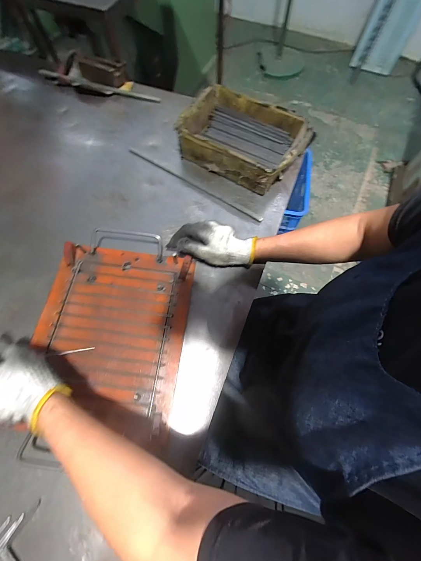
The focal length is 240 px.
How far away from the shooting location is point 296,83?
1766 millimetres

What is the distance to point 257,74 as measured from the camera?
5.775 ft

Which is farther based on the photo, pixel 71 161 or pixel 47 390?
pixel 71 161

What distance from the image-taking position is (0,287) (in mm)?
454

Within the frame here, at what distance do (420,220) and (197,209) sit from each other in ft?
1.217

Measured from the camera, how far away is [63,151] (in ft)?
1.962

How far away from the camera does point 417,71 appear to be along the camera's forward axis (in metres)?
1.603

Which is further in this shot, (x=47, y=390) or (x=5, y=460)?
(x=5, y=460)

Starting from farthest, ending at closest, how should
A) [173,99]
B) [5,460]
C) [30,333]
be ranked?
[173,99] → [30,333] → [5,460]

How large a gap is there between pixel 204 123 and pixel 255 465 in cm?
74.3

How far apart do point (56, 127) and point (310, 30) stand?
7.451 ft

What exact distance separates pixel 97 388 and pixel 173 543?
0.245 metres

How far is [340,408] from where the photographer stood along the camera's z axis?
210mm

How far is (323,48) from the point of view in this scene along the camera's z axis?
5.912 ft

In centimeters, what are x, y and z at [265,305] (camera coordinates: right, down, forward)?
(12.8, 5.9, 56.4)

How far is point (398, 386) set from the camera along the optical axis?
0.585 feet

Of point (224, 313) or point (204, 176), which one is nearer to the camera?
point (224, 313)

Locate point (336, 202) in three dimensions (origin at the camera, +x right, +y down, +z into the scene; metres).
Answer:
(0.709, -0.441, 1.364)

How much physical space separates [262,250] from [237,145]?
0.969 ft

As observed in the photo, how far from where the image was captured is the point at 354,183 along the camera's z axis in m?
1.431

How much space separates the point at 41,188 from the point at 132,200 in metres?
0.222

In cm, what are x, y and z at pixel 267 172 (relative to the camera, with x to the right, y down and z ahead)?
(10.9, -20.7, 46.8)

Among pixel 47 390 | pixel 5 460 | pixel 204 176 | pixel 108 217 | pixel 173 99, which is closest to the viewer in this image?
pixel 47 390
